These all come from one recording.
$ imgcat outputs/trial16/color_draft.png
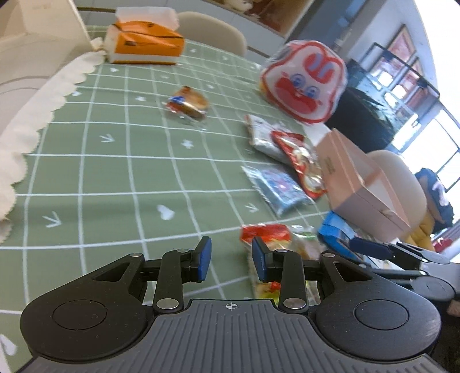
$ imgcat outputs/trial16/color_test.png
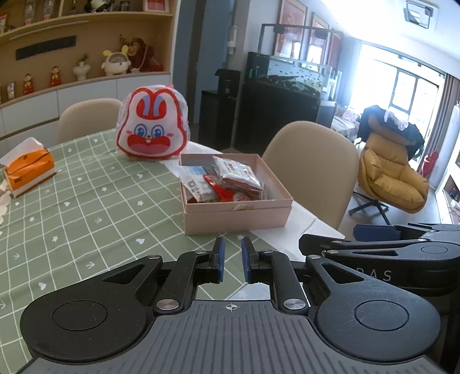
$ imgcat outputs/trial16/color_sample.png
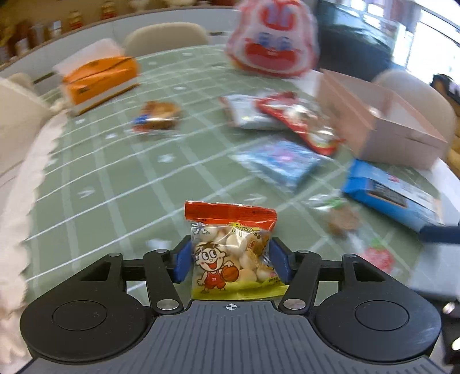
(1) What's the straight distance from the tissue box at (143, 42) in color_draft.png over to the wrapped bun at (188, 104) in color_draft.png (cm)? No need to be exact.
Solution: Close to 19 cm.
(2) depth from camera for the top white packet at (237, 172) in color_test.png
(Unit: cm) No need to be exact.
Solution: The top white packet at (237, 172) in color_test.png sits about 41 cm away.
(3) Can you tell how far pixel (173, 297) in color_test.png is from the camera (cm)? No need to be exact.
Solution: It's about 6 cm away.
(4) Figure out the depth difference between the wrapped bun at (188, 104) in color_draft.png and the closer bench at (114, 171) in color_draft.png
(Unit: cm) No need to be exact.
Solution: 10 cm behind.
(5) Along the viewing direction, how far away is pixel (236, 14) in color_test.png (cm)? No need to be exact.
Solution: About 195 cm.
